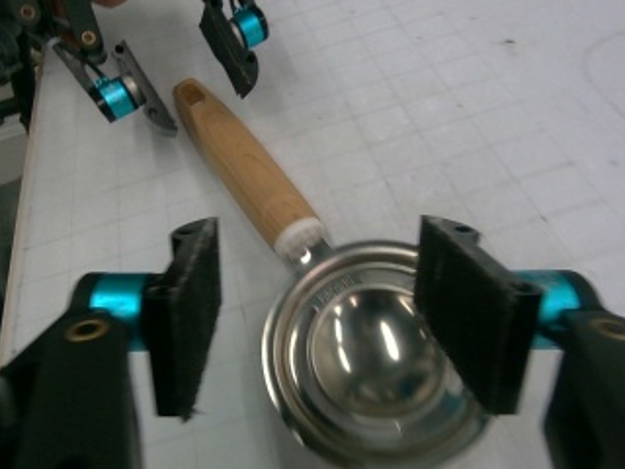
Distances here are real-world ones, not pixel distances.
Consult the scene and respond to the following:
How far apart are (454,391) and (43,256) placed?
0.176 m

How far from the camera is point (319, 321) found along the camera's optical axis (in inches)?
5.63

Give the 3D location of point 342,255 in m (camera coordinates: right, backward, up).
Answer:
(0.010, -0.150, -0.007)

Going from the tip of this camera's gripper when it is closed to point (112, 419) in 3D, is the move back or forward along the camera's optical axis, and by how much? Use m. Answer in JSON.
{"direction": "back", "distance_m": 0.064}

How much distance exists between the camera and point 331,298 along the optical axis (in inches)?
5.75

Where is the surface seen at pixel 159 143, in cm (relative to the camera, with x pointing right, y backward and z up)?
(-7.9, -21.3, 4.7)

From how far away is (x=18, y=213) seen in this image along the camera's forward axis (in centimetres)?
20.1

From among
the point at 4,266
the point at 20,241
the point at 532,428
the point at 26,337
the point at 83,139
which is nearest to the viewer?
the point at 532,428

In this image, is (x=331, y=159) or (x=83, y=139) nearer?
(x=331, y=159)

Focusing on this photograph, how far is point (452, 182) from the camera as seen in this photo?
0.181m

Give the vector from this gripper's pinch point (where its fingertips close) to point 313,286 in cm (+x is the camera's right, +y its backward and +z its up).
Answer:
(0.1, -3.5, -1.2)

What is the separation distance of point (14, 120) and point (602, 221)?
5.112 feet

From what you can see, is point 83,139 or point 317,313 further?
point 83,139

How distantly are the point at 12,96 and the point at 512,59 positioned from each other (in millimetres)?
1567

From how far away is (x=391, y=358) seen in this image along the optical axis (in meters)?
0.134

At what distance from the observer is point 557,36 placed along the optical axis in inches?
8.71

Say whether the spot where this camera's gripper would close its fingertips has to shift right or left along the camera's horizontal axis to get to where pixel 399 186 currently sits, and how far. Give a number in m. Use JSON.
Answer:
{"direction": "right", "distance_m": 0.037}

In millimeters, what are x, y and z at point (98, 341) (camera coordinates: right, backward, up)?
(-33, -63, -16)

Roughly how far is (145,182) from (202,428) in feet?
0.385

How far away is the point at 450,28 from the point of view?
0.235 m

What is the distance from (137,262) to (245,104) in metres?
0.100

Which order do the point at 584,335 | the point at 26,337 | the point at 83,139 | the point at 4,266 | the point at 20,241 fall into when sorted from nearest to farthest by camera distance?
1. the point at 584,335
2. the point at 26,337
3. the point at 20,241
4. the point at 83,139
5. the point at 4,266

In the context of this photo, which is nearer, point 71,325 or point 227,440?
point 71,325

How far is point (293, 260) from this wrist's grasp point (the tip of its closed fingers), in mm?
45

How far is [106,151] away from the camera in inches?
8.45

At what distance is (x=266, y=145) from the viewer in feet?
0.669

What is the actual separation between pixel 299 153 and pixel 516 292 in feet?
0.464
